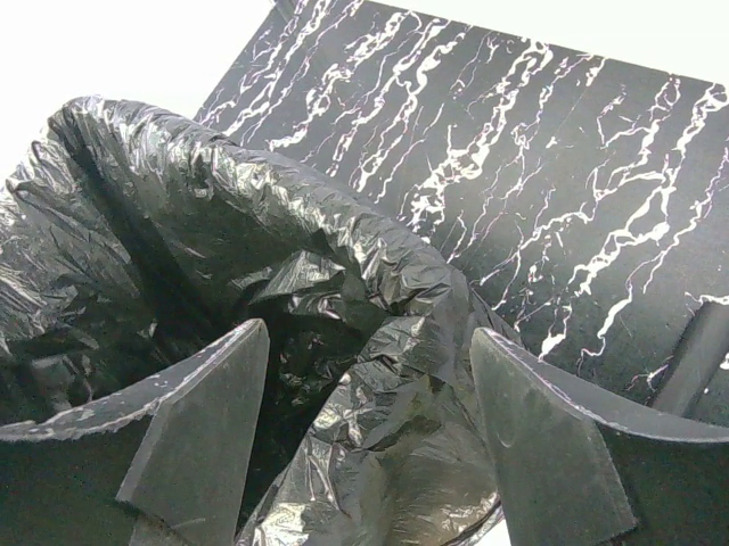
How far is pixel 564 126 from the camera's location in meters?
0.538

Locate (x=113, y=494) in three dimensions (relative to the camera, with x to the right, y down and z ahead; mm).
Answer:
(-36, 30, 62)

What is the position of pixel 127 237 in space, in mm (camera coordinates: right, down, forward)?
(-182, -31, 332)

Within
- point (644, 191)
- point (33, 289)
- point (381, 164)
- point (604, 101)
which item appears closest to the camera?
point (33, 289)

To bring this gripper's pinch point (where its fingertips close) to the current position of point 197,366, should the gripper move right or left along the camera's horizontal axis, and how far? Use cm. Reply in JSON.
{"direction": "left", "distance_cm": 3.8}

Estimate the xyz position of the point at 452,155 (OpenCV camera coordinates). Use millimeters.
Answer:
(110, -161, 583)

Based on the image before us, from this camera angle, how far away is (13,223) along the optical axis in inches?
11.88

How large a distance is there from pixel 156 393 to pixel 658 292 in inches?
19.28

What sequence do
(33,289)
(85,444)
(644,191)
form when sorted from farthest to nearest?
(644,191) > (33,289) > (85,444)

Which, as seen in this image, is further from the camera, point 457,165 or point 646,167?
point 457,165

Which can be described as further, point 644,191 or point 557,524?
point 644,191

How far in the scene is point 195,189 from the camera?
24.8 cm

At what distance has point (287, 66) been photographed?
2.483ft

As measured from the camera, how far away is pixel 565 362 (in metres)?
0.457

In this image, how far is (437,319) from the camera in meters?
0.162

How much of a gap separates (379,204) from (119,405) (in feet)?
1.762

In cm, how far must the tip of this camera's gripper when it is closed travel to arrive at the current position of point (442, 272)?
4.2

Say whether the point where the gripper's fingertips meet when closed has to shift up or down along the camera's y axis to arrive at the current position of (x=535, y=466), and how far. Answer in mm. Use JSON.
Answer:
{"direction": "down", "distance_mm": 20}

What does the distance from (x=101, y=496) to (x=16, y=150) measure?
83.9 cm

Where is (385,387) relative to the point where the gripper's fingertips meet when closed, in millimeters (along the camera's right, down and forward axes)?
(8, 20, 10)

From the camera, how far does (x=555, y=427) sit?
3.29 inches

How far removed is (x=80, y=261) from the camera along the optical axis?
0.319 m

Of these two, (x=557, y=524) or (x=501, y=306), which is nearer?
(x=557, y=524)

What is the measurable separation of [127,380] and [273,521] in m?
0.247

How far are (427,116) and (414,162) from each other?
0.072 m

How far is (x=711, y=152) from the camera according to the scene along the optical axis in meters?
0.467

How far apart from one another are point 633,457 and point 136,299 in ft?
1.187
